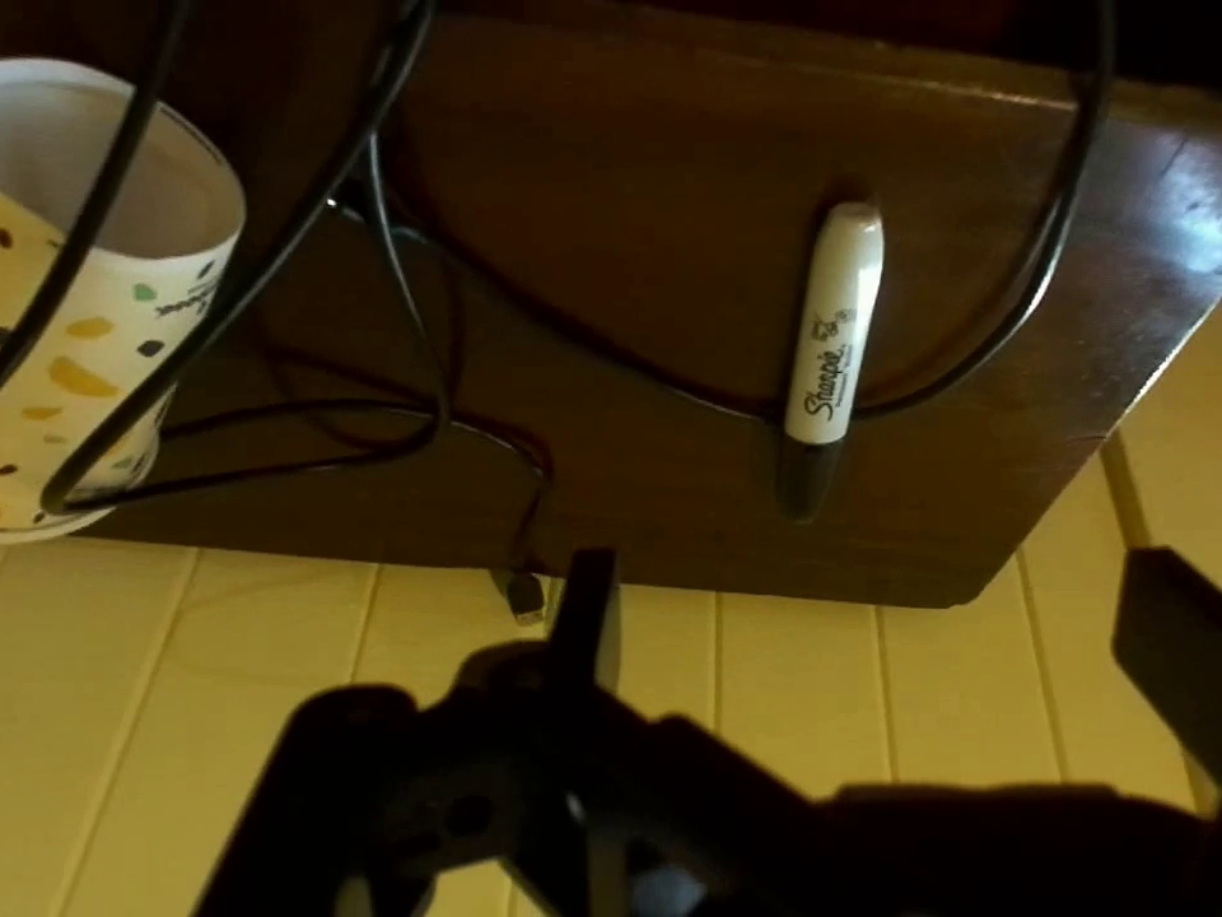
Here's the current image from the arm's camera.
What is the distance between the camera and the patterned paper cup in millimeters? About 225 millimetres.
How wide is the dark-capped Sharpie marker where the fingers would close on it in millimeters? roughly 22 millimetres
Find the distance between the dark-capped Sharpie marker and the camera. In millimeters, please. Its depth is about 284 millimetres.
